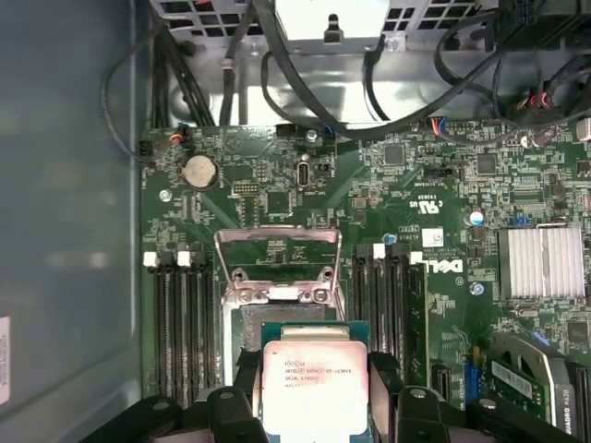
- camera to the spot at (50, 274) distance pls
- It's 15.3 centimetres away.
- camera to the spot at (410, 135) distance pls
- It's 23.3 centimetres away.
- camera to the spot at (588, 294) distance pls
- It's 22.5 centimetres away.
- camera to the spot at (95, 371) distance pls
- It's 18.4 centimetres away.
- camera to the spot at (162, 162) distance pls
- It's 23.6 centimetres away.
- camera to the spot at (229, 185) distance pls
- It's 23.4 centimetres away.
